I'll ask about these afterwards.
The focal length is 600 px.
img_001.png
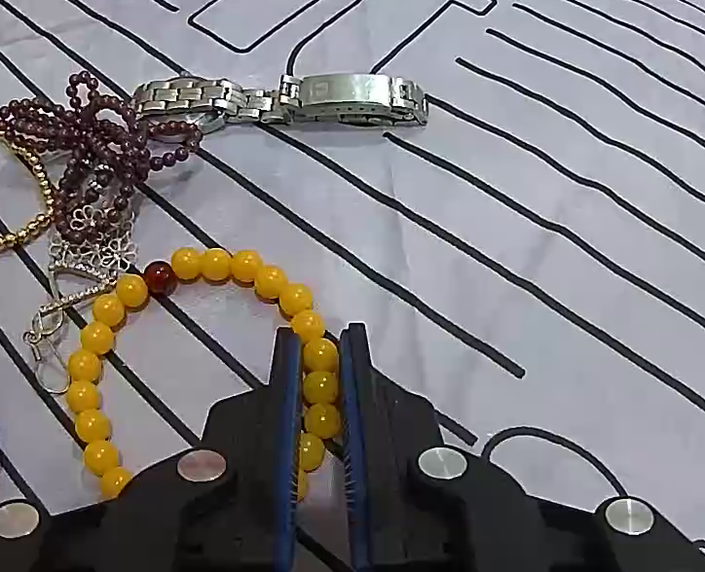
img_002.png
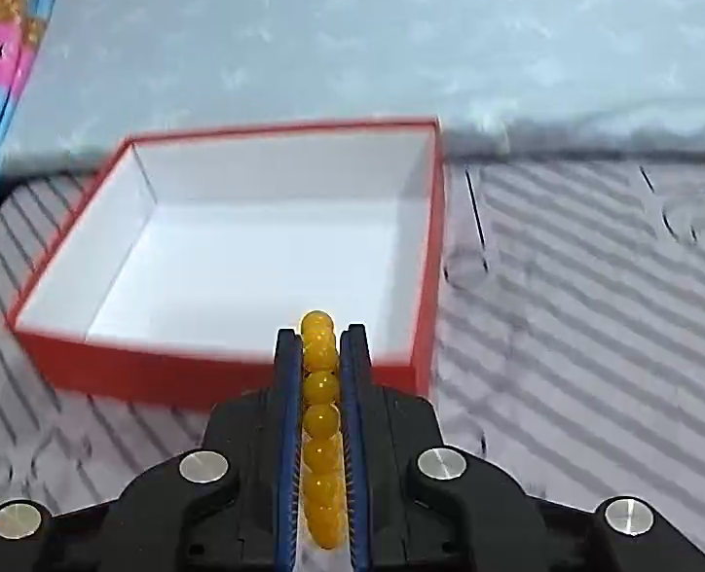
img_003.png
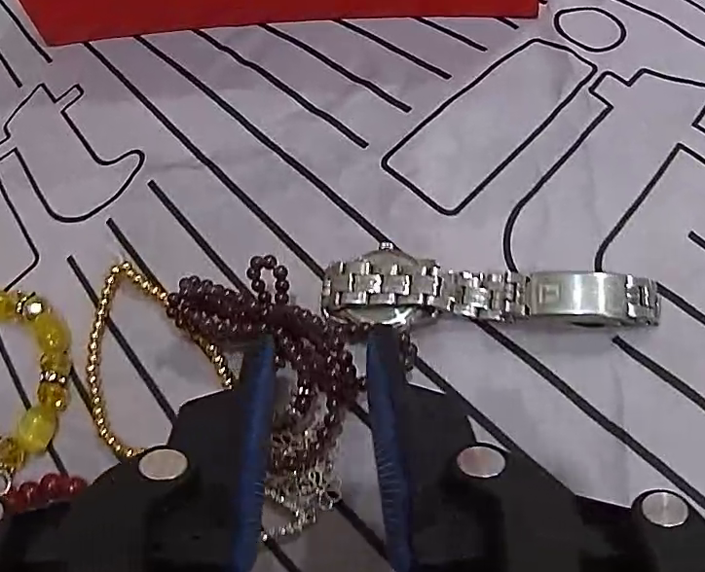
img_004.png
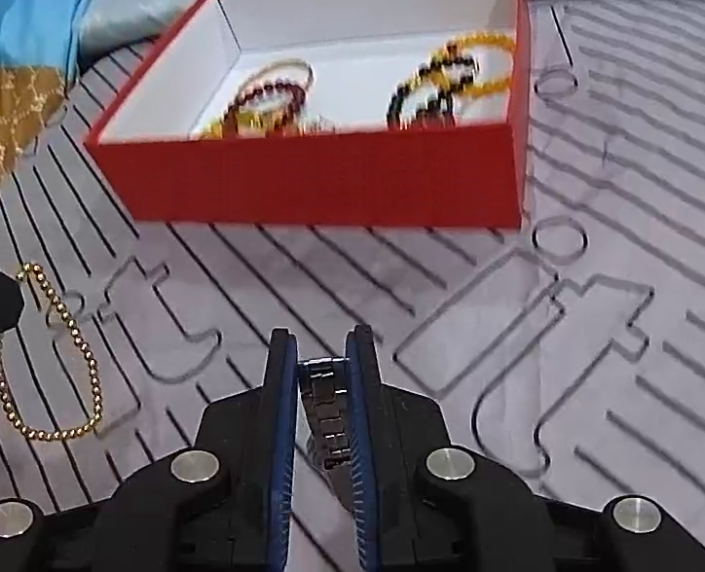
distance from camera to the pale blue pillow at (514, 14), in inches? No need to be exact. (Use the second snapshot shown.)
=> Around 20 inches.
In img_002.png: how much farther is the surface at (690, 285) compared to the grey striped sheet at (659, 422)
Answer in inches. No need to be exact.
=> 2 inches, approximately.
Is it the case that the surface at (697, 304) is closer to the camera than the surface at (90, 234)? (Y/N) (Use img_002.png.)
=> Y.
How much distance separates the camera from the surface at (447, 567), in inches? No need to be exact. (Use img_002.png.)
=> The depth is 3 inches.
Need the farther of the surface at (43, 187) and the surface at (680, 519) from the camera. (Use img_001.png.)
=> The surface at (43, 187) is more distant.
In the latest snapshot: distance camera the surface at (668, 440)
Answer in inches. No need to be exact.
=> That's 8 inches.
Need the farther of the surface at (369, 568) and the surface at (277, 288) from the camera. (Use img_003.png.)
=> Looks like the surface at (277, 288).
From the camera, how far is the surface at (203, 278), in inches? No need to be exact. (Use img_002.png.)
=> Looks like 15 inches.
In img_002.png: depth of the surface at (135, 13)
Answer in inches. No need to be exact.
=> Close to 26 inches.
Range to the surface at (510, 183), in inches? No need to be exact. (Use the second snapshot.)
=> The camera is 16 inches from the surface at (510, 183).
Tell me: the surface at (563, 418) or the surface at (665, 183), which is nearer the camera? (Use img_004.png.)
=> The surface at (563, 418) is closest.
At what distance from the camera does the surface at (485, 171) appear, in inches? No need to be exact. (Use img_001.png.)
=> About 6 inches.
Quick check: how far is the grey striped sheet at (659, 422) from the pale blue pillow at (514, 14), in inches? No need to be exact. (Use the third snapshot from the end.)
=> About 16 inches.
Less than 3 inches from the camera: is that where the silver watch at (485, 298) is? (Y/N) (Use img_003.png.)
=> N.
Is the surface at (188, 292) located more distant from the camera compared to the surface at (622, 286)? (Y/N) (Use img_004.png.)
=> Y.
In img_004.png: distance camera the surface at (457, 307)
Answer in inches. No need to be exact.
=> The camera is 10 inches from the surface at (457, 307).
